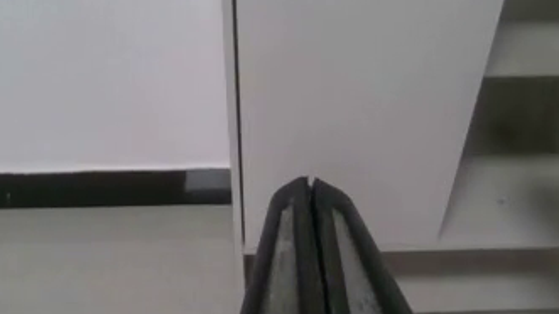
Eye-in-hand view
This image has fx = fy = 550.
### Tell me the distance from the viewpoint to pixel <225, 252>.
643 millimeters

### Estimate the distance from the camera to pixel <499, 276>.
606 millimeters

### Using depth, how far is pixel <483, 140> from pixel <225, 252>?
330 millimeters

### Need depth of pixel <157, 303> from the camera.
584 millimeters

### Is it pixel <475, 303> or pixel <357, 27> that's farther from the camera?
pixel <475, 303>

### Checking: how far is pixel <193, 115> from pixel <475, 303>?
381 millimeters

